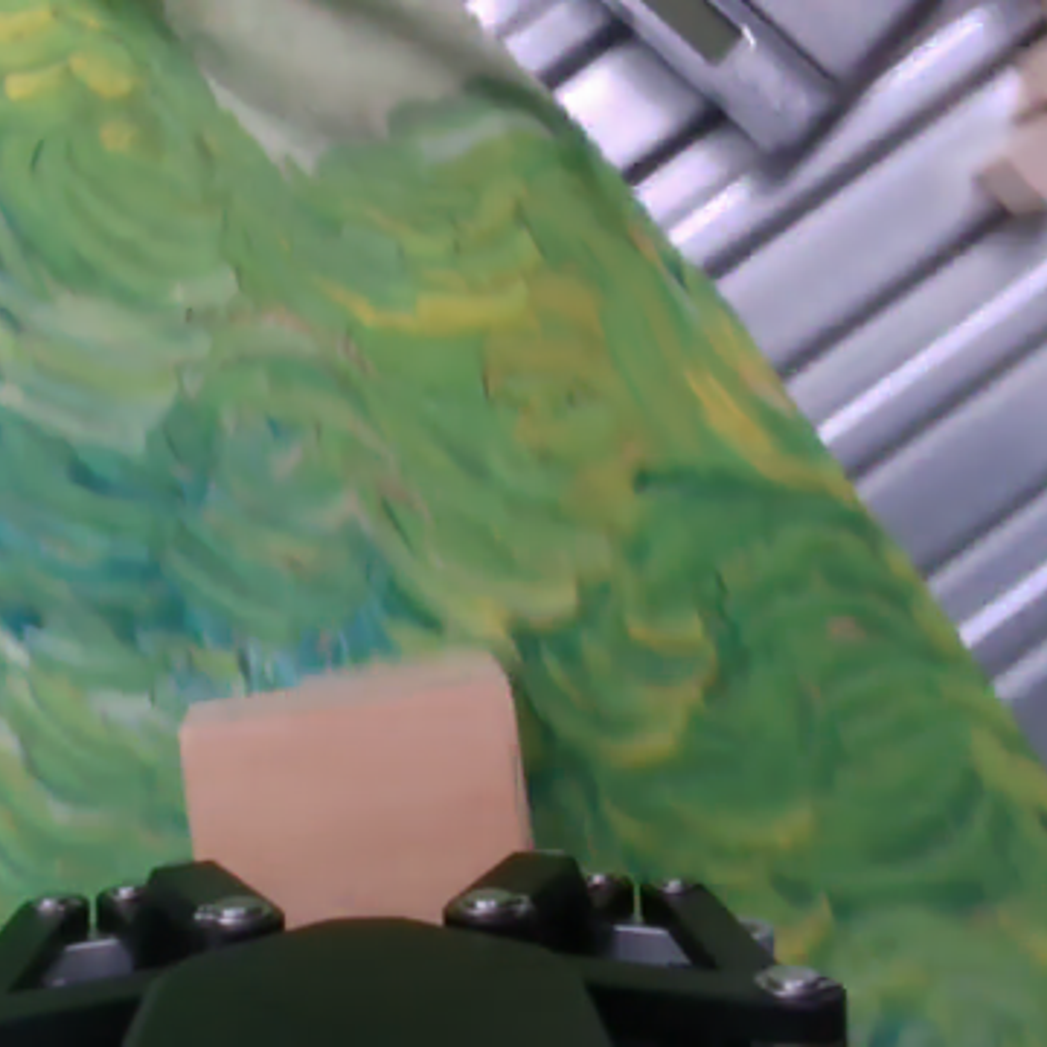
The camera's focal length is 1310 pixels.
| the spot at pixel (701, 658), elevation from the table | 0.000m |
